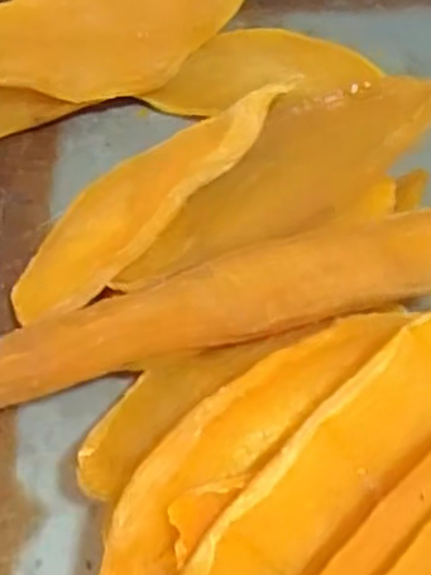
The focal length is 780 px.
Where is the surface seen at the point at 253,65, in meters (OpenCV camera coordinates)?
(0.016, -0.094, 0.326)

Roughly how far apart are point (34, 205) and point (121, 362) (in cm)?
8.9

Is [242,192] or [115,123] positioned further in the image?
[115,123]

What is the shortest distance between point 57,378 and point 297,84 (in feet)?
0.48

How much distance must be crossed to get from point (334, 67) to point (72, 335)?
152 mm

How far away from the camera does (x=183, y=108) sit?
12.63 inches

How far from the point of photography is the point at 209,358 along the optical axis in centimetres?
26.0

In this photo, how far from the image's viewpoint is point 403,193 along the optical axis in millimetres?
289

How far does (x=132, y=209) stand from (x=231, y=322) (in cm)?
6.2

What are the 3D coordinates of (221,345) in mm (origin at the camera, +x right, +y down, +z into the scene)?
(2, 18, 255)

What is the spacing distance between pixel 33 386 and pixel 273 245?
0.281 ft

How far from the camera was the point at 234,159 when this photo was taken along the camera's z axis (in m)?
0.29

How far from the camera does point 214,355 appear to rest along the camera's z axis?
0.26m

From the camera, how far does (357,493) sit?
0.21 m

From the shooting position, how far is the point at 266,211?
275mm

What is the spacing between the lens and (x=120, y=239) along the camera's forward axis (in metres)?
0.27

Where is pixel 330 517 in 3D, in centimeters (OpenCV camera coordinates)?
(3.1, 6.0, 21.1)

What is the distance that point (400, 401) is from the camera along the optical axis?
0.21m

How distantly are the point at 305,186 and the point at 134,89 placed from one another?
0.284 ft
